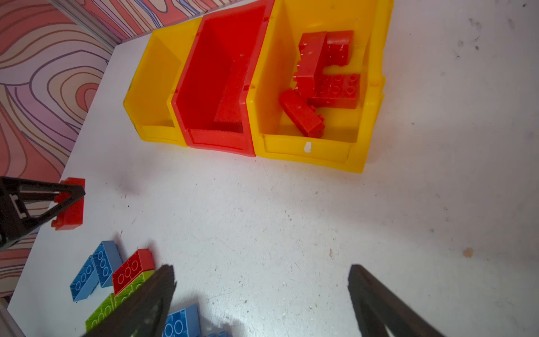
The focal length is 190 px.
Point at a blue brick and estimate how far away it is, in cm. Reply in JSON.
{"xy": [105, 256], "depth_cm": 31.8}
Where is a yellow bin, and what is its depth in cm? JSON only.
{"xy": [339, 150], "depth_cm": 18.4}
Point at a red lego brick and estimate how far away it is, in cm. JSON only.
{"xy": [139, 263], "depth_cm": 28.2}
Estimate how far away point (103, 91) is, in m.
0.546
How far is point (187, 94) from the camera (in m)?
0.269
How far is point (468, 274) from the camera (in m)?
0.156
